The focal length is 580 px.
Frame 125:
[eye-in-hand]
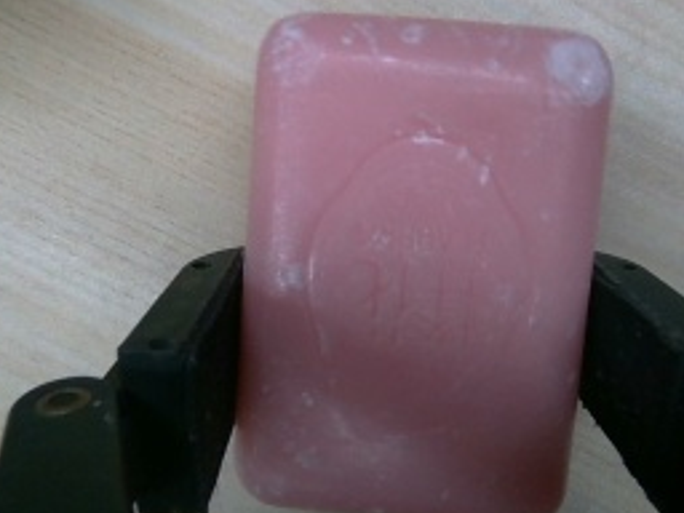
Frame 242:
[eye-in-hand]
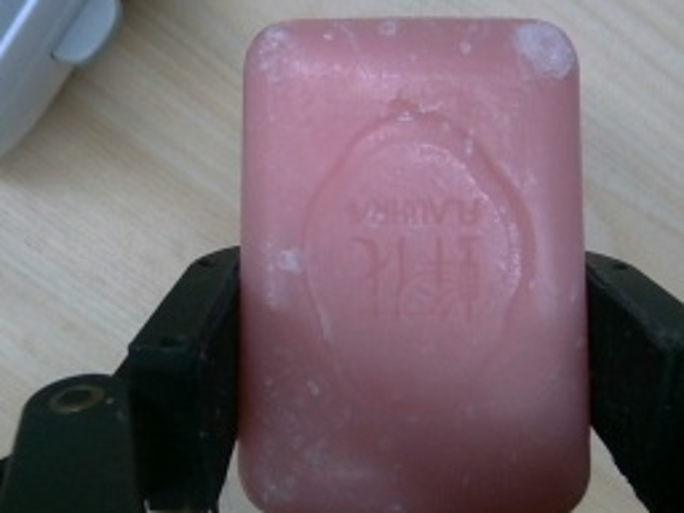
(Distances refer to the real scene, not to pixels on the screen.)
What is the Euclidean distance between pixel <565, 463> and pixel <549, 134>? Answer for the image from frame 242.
Around 1.9 inches.
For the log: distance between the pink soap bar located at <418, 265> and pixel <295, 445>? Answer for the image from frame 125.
It comes to 1.2 inches.
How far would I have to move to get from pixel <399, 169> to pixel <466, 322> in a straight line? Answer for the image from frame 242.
About 0.9 inches.
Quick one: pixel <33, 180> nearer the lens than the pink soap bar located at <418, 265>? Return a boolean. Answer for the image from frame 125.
False
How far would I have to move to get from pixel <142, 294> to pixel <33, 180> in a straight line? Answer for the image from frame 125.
The distance is about 1.2 inches.
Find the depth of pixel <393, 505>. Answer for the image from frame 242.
About 3.3 inches.
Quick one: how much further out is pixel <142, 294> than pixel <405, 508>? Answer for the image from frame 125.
1.3 inches, approximately.
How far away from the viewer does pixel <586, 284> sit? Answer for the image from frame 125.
The camera is 3.2 inches from pixel <586, 284>.
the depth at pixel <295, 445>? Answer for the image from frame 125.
Somewhere near 3.3 inches.
